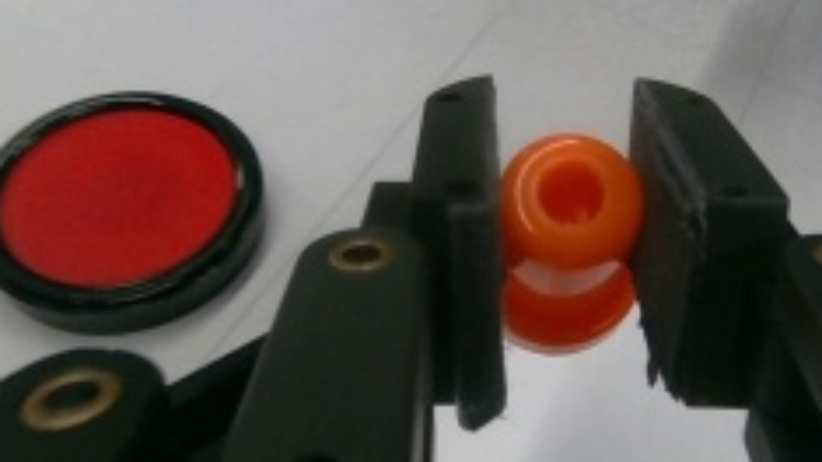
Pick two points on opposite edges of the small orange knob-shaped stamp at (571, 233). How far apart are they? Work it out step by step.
Physical size ~ 2.9 cm
Endpoints: (571, 134), (571, 351)
Apparent size = 351 - 134 = 217 px
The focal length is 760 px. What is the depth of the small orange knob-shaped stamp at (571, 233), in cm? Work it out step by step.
Distance from the camera = focal length * physical size / apparent size = 760 * 2.9 / 217 = 10.2 cm
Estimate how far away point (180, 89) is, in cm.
22.8
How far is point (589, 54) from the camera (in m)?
0.264
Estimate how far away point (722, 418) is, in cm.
19.2
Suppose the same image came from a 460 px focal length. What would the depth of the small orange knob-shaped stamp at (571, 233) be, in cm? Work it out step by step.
Distance from the camera = focal length * physical size / apparent size = 460 * 2.9 / 217 = 6.1 cm
